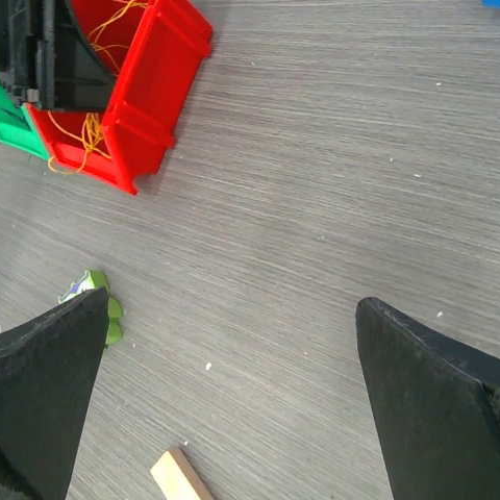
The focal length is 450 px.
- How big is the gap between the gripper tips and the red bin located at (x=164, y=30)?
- 0.292 m
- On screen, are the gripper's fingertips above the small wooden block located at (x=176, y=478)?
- yes
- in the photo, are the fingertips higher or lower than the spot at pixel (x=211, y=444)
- higher
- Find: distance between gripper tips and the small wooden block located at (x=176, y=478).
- 0.242 m
